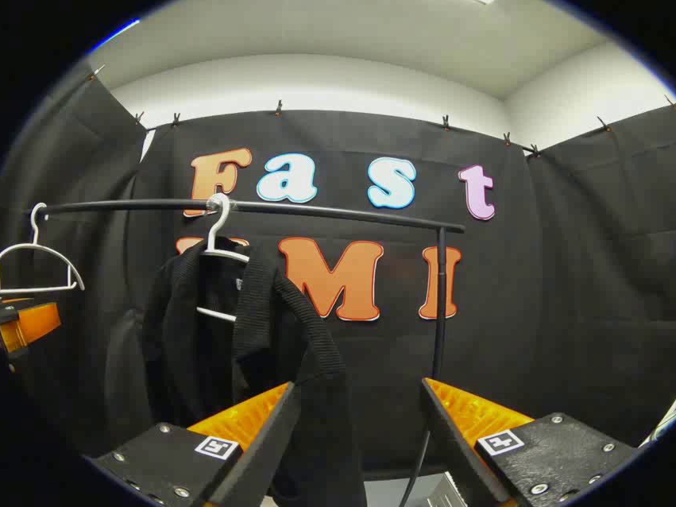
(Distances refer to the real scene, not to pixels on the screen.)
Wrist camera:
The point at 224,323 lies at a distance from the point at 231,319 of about 26 mm.
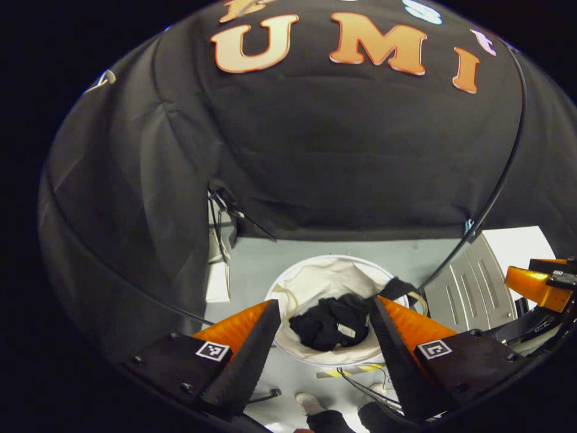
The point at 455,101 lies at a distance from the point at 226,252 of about 1406 mm.
